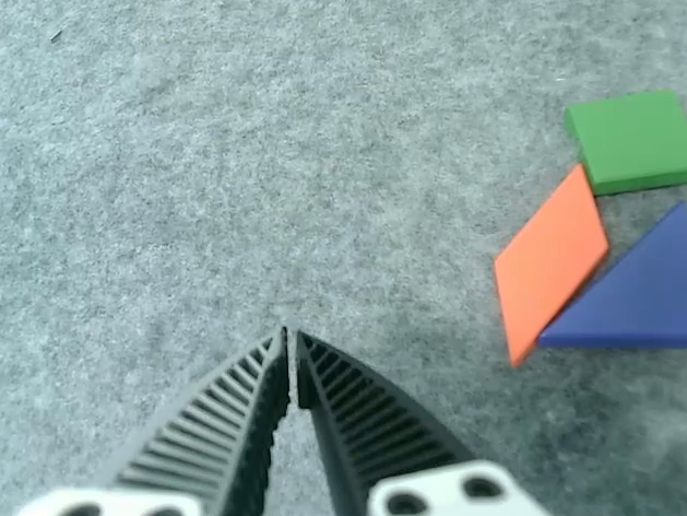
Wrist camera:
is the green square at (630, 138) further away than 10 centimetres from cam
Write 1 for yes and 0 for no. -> 1
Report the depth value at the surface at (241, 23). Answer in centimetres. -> Around 25.6 centimetres.
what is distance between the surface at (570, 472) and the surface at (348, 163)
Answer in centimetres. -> Around 13.7 centimetres.
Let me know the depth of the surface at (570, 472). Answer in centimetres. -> Around 15.2 centimetres.
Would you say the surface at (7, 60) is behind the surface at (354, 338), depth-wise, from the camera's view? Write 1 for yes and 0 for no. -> 1
